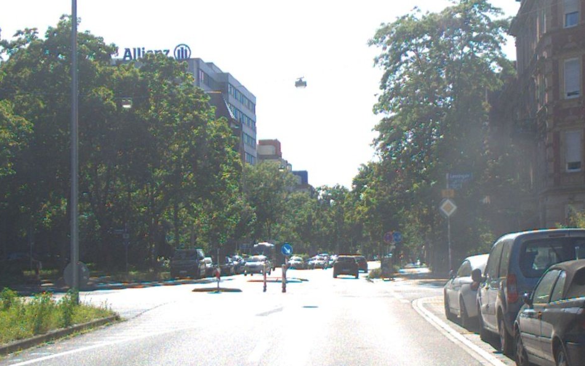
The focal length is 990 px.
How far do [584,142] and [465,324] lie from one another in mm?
31925

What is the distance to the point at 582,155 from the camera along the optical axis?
50.0 m

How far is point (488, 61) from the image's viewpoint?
71.2 metres

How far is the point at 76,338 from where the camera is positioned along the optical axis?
1764 centimetres

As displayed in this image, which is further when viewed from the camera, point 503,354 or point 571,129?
point 571,129

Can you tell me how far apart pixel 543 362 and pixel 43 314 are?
9.15 metres

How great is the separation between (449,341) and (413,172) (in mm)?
53396

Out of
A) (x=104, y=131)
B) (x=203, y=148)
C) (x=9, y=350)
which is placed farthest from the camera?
(x=203, y=148)

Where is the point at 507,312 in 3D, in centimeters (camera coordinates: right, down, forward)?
(325, 186, 1480)

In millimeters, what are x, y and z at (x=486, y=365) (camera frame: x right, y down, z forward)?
(2740, 2444, 13813)

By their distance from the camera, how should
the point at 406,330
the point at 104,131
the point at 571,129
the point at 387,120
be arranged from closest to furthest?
the point at 406,330 < the point at 571,129 < the point at 104,131 < the point at 387,120

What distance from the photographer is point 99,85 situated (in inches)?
2355

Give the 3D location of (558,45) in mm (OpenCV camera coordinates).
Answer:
(13719, -6743, 51320)

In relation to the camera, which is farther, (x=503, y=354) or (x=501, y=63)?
(x=501, y=63)

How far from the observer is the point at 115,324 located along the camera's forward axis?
20837 millimetres

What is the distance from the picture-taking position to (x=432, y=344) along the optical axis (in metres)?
16.9

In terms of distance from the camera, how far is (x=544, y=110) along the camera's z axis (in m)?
52.7

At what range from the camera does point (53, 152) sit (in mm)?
59489

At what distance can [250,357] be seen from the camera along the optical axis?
14608 millimetres

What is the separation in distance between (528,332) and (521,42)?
5402 cm

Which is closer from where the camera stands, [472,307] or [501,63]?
[472,307]

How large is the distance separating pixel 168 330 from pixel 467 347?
5929 mm

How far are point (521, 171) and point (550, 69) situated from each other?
14503 mm
